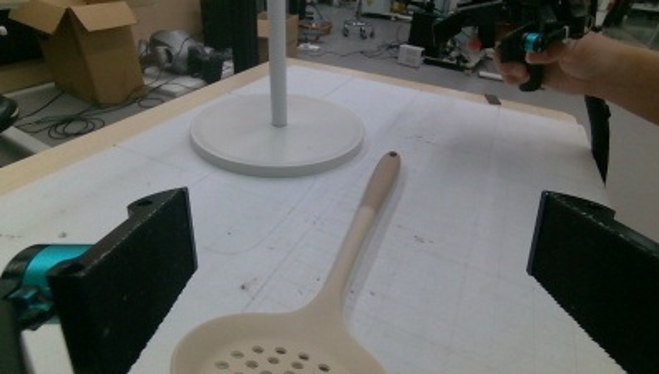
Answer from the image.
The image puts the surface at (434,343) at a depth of 22.3 cm.
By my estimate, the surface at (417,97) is 59.7 cm from the camera.
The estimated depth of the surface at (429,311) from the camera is 24.3 cm.
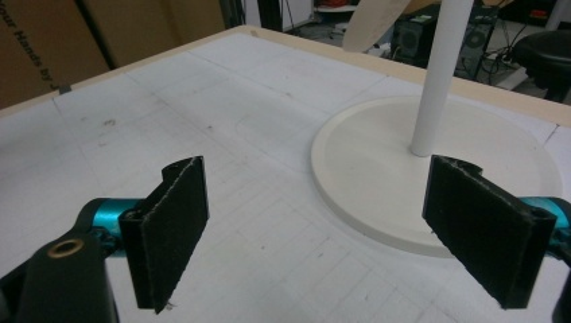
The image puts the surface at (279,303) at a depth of 19.3 cm.
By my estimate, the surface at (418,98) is 33.9 cm from the camera.
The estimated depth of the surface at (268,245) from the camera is 22.7 cm.
